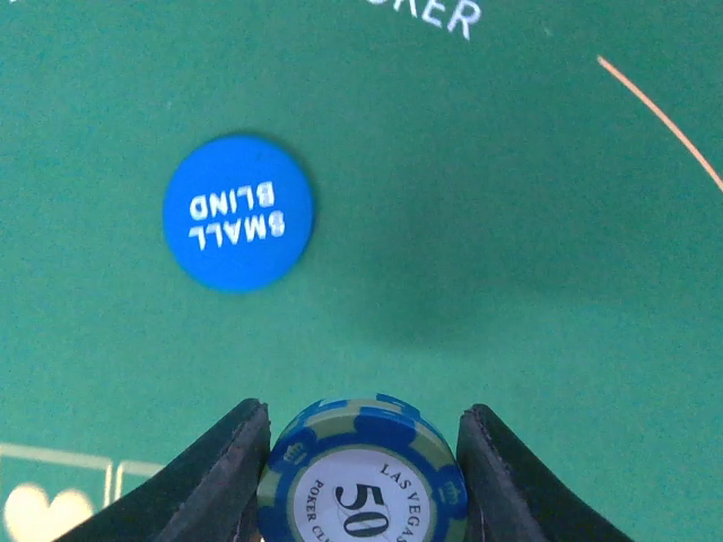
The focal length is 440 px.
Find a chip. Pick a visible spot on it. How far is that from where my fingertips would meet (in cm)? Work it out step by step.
Where the fingertips would meet: pixel (367, 427), depth ≈ 9.5 cm
Chip: pixel (357, 469), depth ≈ 8.1 cm
Forward = object depth - fingertip depth = 8.1 - 9.5 = -1.4 cm
Right of the fingertips ≈ -0.2 cm
Down from the fingertips ≈ 0.3 cm
Straight-line distance = √(forward² + right² + down²) = √((-1.4)² + (-0.2)² + 0.3²) = 1.4 cm
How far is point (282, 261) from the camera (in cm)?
13.9
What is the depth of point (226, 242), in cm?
14.0
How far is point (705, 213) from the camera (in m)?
0.131
